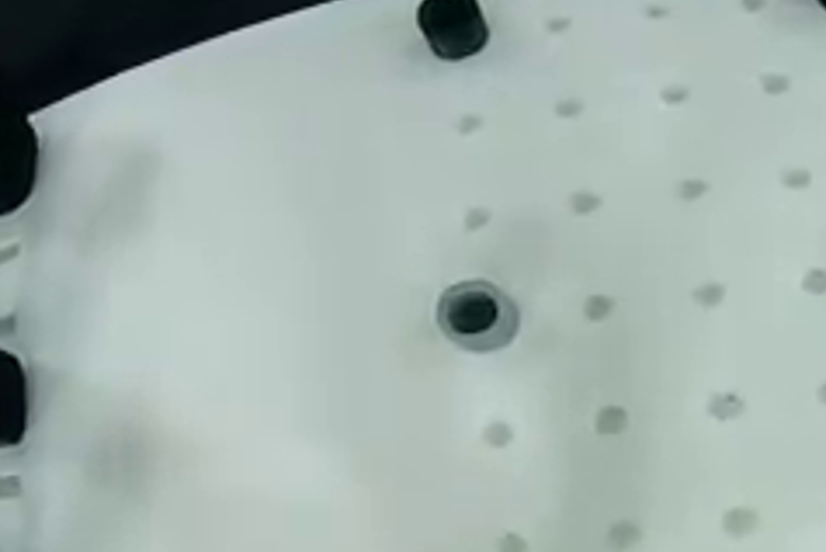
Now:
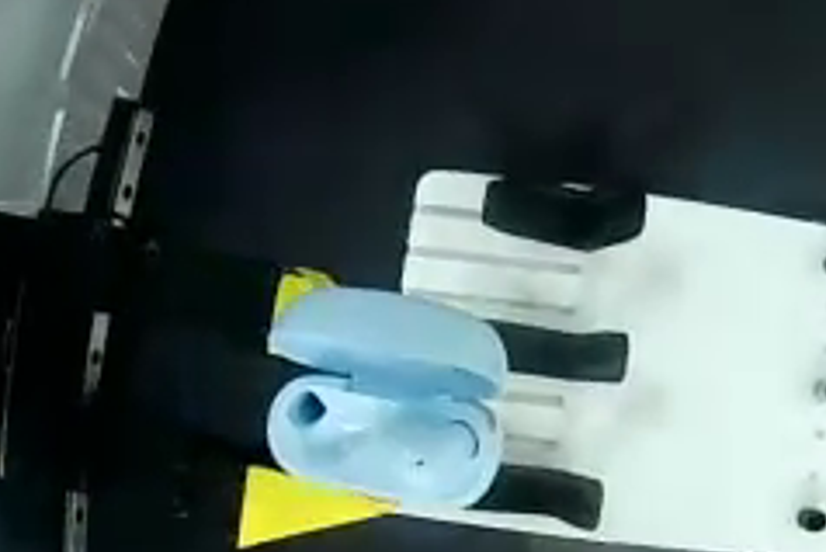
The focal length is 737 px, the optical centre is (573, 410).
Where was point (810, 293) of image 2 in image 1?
[403, 113]
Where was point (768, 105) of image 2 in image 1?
out of view
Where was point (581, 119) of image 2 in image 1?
[52, 29]
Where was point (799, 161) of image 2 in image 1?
out of view
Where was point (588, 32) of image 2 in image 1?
out of view
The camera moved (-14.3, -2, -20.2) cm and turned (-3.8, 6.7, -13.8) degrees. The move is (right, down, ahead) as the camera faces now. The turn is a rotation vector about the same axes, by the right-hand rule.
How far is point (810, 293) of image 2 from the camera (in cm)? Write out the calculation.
In image 1: (403, 113)
Lens distortion: too large to triangulate
Estimated depth: about 32.7 cm
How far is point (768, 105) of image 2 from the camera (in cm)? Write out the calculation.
In image 1: out of view, so can't triangulate
Estimated depth: about 33.4 cm
